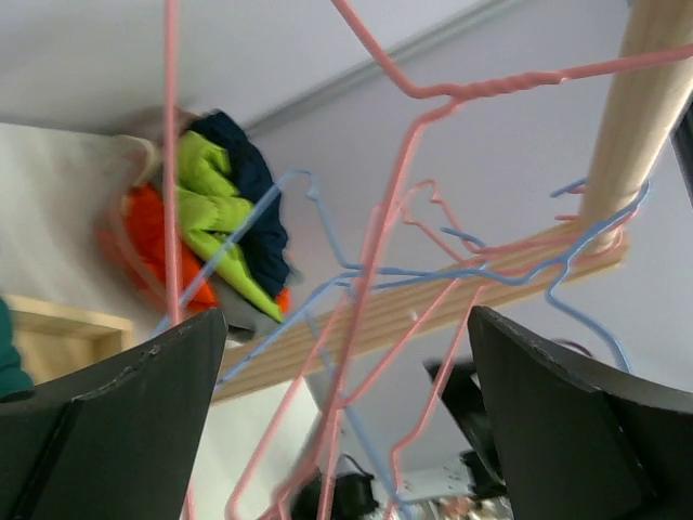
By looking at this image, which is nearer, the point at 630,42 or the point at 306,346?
the point at 630,42

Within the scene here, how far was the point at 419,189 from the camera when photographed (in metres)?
0.98

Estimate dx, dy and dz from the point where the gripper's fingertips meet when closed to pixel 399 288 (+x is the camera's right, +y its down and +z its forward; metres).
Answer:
(0.048, 0.007, 0.233)

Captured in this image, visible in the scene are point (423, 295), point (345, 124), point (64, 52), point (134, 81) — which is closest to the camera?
point (423, 295)

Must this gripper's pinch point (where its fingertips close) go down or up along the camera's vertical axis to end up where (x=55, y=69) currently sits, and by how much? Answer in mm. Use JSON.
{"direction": "up", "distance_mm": 238}

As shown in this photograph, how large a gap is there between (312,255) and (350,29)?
1.723 ft

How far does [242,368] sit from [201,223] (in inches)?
8.34

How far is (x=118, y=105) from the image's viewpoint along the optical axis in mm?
624

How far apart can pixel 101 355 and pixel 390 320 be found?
1.193ft

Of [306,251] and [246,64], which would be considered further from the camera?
[306,251]

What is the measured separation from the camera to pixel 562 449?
0.08 m

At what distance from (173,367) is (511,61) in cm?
98.9

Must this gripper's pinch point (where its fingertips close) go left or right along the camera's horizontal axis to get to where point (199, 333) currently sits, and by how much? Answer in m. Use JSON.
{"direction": "left", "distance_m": 0.042}

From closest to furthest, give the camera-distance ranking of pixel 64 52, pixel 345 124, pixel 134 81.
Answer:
pixel 64 52
pixel 134 81
pixel 345 124

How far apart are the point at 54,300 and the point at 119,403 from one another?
0.53 metres

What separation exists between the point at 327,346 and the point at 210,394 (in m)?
0.26

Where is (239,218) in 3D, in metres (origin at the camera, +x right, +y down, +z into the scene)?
(-0.149, -0.059, 0.576)

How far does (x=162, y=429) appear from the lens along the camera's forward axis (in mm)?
99

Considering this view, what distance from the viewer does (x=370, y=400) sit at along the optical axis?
109.5cm

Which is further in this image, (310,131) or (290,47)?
(310,131)

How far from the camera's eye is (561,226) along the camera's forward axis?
34.1cm

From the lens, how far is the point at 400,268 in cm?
101.4

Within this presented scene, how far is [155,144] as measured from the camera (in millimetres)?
650

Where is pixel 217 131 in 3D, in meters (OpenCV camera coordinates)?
(-0.214, -0.211, 0.681)

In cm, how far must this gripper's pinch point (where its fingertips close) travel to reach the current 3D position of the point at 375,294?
25.0

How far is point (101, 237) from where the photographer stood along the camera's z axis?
54.9 centimetres

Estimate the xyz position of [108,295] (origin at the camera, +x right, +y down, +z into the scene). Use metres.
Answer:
(-0.332, 0.047, 0.578)
